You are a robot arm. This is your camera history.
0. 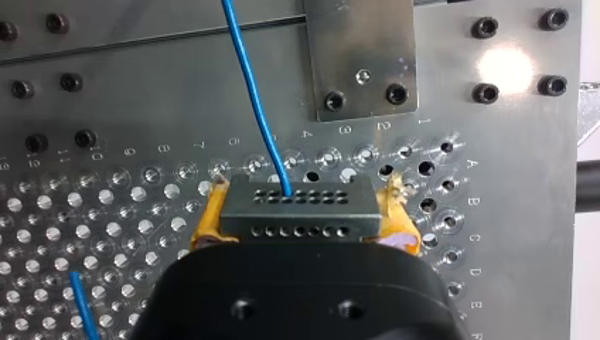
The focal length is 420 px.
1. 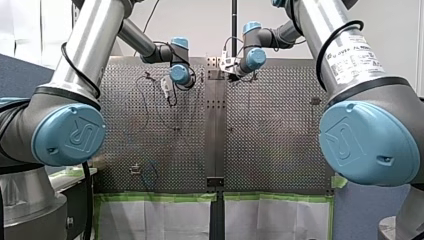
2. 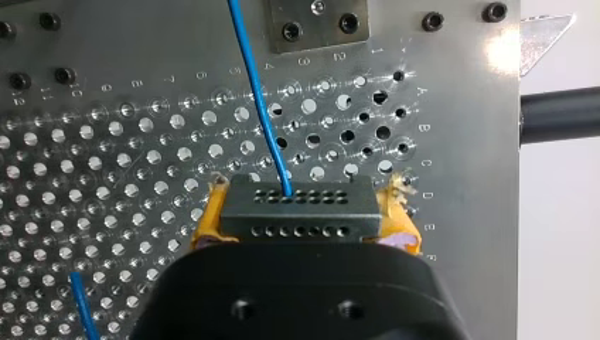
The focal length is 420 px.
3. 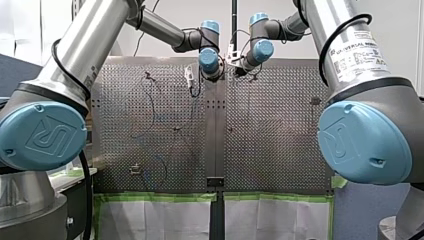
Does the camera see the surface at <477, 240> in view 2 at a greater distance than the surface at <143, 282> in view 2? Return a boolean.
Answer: false
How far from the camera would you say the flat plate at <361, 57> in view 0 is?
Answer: approx. 21.0 centimetres
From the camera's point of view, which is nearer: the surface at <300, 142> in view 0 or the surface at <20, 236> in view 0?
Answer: the surface at <300, 142> in view 0
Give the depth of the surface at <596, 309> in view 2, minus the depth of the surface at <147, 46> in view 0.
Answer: 7.1 centimetres
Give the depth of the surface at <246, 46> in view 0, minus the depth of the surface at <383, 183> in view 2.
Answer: -3.4 centimetres
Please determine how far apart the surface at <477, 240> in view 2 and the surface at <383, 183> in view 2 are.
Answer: approx. 6.6 centimetres
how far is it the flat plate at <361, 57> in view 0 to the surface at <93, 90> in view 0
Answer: approx. 14.7 centimetres
